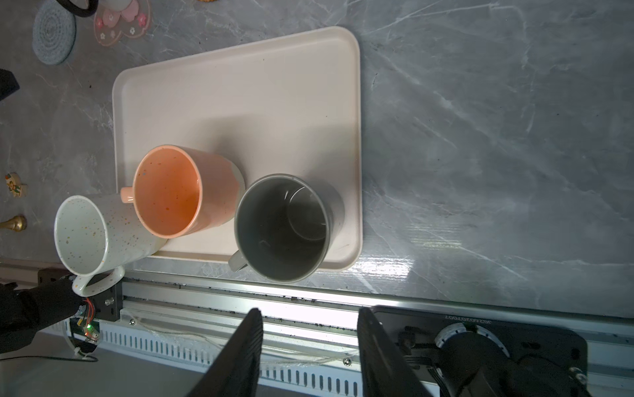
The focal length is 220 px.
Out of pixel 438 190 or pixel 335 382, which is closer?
pixel 438 190

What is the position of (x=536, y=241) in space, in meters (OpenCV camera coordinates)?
(0.230, 0.047, 0.226)

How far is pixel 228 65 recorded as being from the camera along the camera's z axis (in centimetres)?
30.8

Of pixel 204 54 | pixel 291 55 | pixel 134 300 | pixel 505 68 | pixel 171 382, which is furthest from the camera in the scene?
pixel 134 300

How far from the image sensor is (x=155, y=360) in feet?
1.193

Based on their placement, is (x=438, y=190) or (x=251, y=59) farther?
(x=251, y=59)

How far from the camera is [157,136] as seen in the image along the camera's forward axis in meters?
0.344

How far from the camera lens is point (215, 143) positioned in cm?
31.7

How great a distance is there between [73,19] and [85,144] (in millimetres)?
200

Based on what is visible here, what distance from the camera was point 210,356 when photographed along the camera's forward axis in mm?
334

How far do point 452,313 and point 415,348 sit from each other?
57 mm

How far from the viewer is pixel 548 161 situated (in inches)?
8.69

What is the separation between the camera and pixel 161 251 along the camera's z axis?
346mm

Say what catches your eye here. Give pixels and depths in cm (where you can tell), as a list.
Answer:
- grey mug (285, 230)
- black plate (555, 340): 21.7 cm

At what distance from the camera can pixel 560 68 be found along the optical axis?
21.6 centimetres

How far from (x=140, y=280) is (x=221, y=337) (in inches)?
6.66

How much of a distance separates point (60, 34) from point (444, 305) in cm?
71.0

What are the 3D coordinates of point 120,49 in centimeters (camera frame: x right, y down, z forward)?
(-30.7, -21.7, 36.1)
